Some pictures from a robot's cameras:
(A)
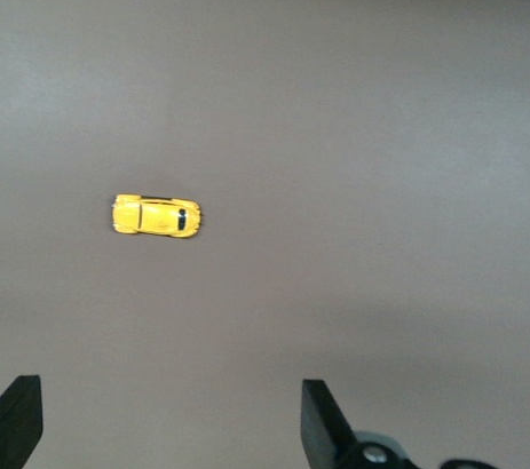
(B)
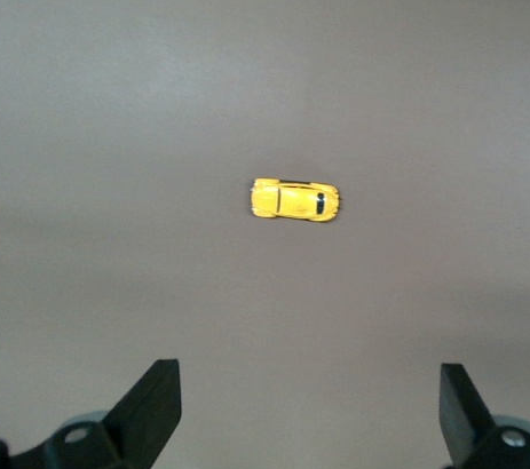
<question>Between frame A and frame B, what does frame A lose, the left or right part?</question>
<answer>left</answer>
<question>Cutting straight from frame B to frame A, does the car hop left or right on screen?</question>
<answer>left</answer>
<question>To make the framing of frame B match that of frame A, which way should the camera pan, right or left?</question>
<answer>right</answer>
